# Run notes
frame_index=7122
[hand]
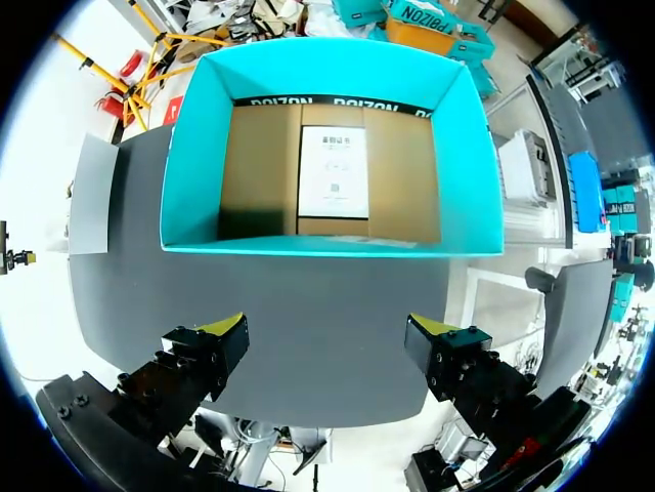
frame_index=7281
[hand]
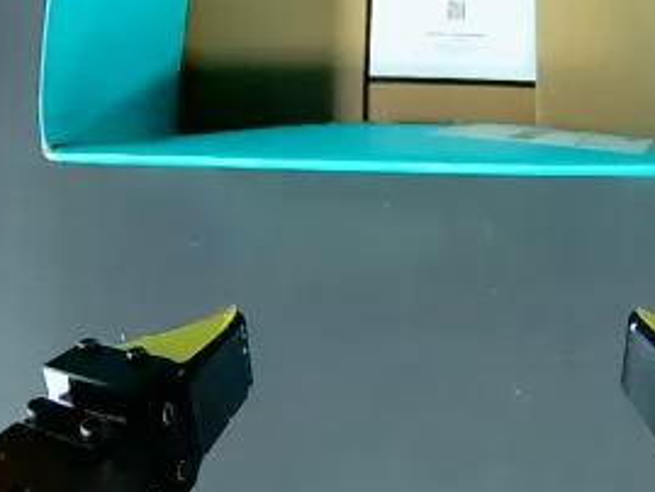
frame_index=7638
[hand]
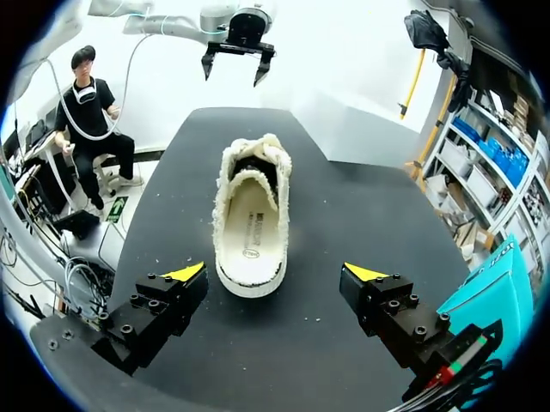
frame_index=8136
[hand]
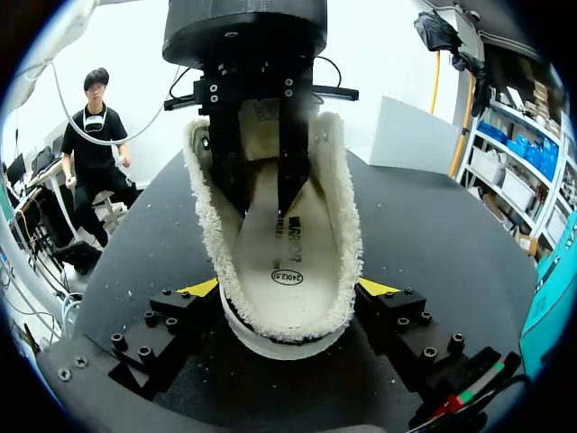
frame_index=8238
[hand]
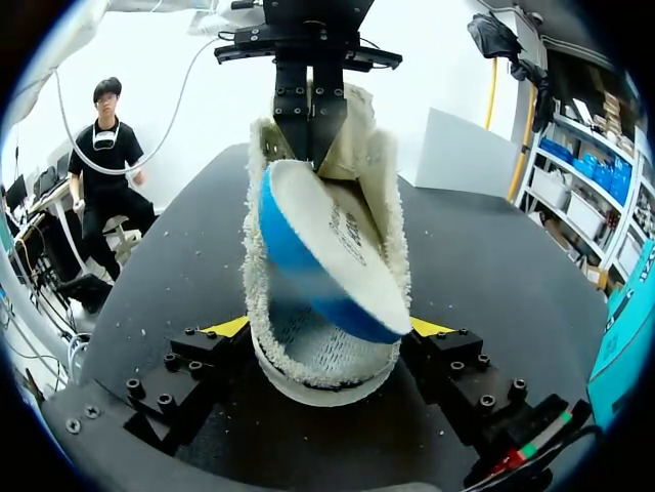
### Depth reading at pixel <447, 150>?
Around 0.304 m

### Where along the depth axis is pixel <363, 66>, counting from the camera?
Around 0.128 m

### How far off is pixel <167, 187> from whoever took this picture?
Around 1.351 m

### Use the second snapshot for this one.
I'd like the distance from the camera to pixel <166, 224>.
Around 0.390 m

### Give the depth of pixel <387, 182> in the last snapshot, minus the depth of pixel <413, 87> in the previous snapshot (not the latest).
-1.044 m

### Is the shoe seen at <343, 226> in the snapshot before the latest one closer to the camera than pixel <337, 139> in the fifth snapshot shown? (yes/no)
Yes

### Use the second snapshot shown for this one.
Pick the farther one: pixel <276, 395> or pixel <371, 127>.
Pixel <276, 395>

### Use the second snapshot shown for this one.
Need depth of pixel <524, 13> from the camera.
Around 0.303 m

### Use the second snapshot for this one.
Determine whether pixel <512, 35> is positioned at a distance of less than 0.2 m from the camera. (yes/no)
No

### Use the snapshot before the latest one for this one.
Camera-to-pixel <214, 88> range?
Around 0.095 m

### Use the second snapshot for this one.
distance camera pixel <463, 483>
Around 0.390 m

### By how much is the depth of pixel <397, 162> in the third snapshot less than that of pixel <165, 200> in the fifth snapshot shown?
0.955 m

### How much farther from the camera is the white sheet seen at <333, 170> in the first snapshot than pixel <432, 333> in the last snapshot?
0.265 m

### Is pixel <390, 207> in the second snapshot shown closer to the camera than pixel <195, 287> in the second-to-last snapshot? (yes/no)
No

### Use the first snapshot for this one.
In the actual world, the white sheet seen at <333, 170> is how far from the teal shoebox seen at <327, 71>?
Around 0.169 m

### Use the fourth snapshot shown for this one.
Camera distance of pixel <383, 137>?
Around 0.306 m

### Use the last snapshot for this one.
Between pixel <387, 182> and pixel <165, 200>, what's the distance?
Around 1.931 m

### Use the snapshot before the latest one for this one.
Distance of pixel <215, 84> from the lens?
Around 0.093 m

